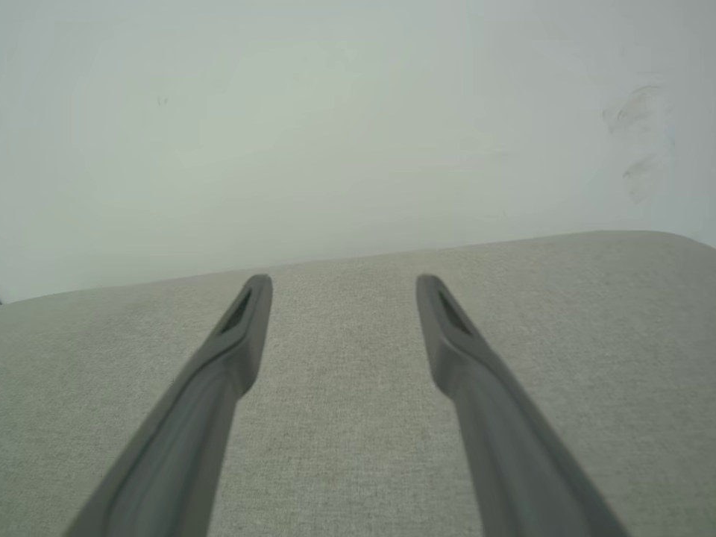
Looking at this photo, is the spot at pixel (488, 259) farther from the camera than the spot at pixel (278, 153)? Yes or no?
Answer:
no
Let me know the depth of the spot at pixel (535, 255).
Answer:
roughly 43.3 centimetres
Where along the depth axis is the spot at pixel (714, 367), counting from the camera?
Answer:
roughly 25.6 centimetres
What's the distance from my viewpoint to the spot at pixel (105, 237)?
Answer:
roughly 73.1 centimetres
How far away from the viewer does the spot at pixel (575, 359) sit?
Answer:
roughly 28.0 centimetres
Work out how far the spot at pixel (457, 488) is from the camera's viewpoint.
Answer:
roughly 21.0 centimetres
